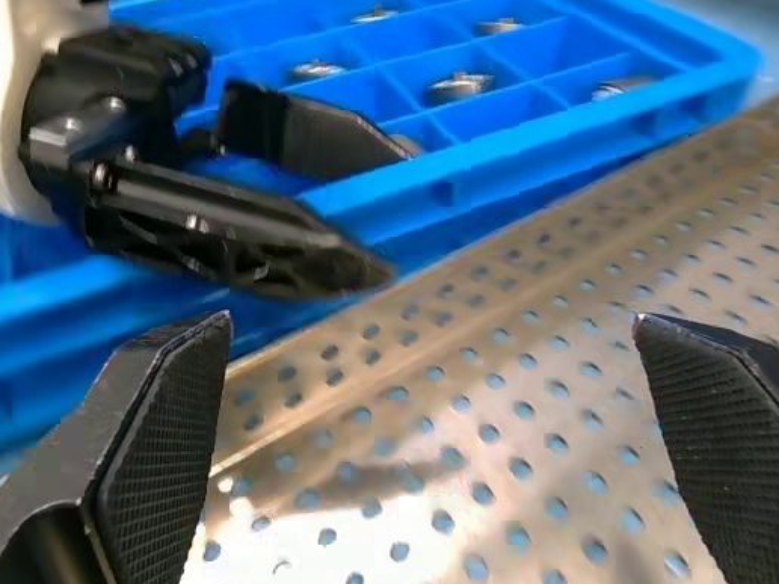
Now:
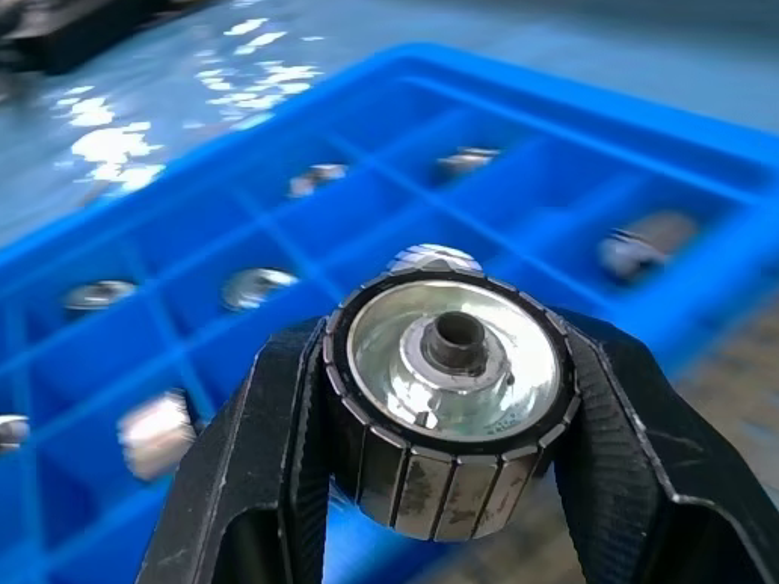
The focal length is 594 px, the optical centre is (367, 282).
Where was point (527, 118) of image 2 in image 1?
[550, 2]
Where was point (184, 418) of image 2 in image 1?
hidden
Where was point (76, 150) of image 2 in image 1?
out of view
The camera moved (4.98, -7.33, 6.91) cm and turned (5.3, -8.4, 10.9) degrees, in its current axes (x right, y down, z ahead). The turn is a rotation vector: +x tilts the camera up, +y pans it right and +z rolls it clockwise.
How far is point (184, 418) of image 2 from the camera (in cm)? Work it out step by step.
In image 1: hidden, so can't triangulate
Depth by eye ≈ 17.7 cm
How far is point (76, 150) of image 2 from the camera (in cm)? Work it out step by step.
In image 1: out of view, so can't triangulate
Depth by eye ≈ 48.7 cm
